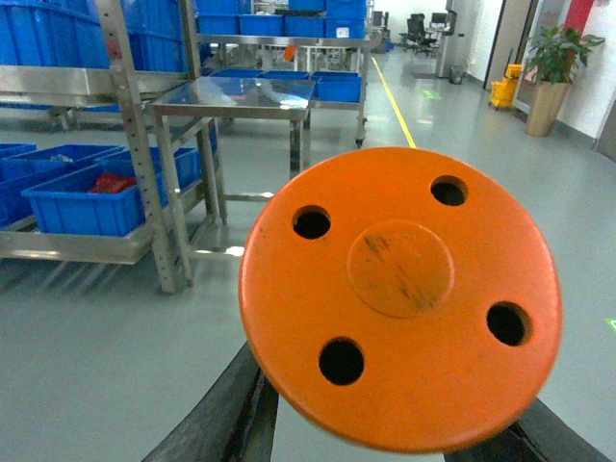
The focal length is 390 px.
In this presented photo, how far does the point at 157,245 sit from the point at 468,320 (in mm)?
1575

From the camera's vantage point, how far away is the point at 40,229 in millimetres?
1377

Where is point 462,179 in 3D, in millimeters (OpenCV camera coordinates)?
(30, -12, 78)

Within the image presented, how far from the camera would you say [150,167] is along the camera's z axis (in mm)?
1356

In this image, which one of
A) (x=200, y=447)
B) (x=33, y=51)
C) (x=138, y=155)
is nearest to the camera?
(x=200, y=447)

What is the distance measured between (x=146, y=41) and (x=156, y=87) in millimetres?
226

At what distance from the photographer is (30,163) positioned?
5.663ft

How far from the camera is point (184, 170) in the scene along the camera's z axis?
1.98 metres

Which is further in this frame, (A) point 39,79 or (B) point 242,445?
(A) point 39,79

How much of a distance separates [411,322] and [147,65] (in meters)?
1.74

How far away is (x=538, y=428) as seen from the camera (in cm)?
7.0

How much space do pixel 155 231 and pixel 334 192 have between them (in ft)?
5.03

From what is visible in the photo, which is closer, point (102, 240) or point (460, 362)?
point (460, 362)

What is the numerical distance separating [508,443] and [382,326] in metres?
0.03

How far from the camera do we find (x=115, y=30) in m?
1.12

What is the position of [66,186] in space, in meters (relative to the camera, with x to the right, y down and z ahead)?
(-0.978, -0.214, 1.518)

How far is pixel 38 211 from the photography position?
4.427 feet

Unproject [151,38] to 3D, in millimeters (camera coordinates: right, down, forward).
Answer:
(-641, -790, 1508)

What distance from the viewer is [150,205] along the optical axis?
55.84 inches

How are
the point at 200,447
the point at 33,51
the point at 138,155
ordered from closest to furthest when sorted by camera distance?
the point at 200,447
the point at 33,51
the point at 138,155

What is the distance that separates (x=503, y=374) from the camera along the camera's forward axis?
2.82 inches

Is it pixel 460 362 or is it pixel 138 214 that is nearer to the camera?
pixel 460 362

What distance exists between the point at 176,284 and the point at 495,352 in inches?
70.05
